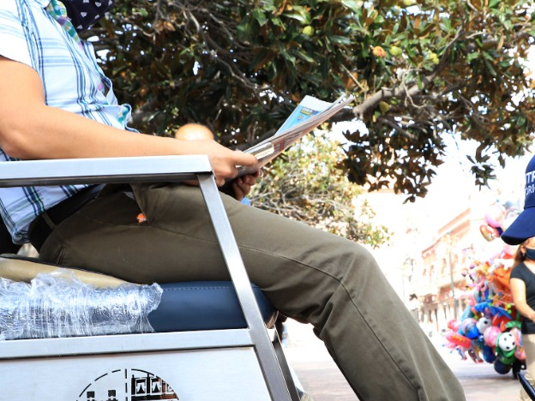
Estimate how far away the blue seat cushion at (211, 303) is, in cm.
171.3
